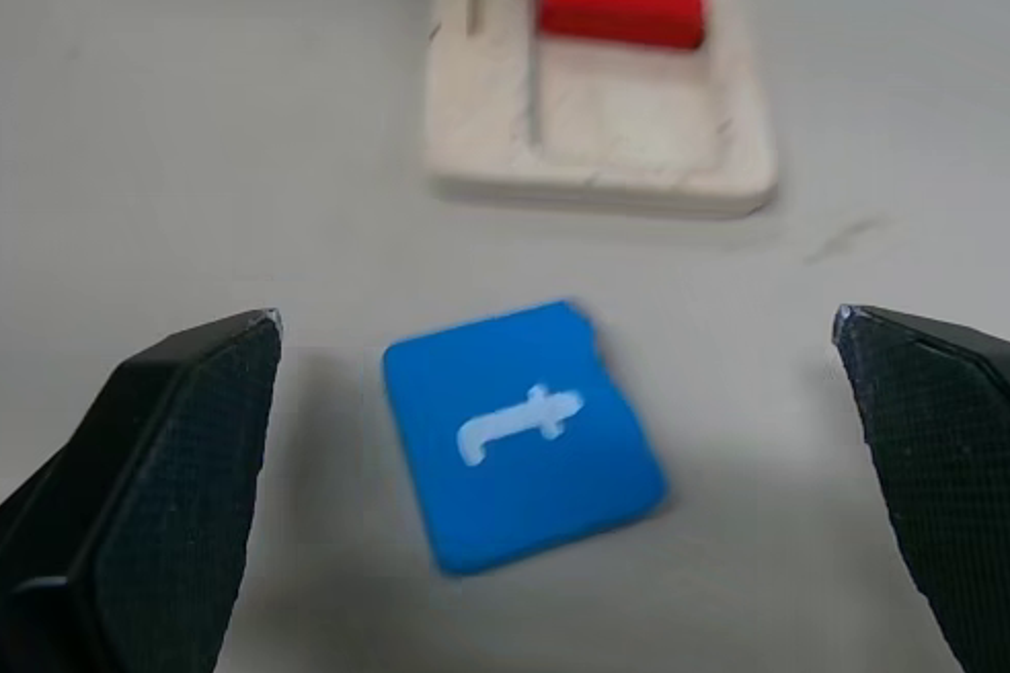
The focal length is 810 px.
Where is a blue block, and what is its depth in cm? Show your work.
Position in the image: (528, 452)
Opposite edges: (492, 318), (557, 545)
Size in pixels = √((557 − 492)² + (545 − 318)²) = 236 px
Real size ≈ 3.1 cm
Depth = focal length × real size / size in pixels = 810 × 3.1 / 236 = 10.6 cm
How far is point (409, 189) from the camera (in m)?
0.128
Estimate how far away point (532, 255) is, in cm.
12.4
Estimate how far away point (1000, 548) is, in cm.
7.0
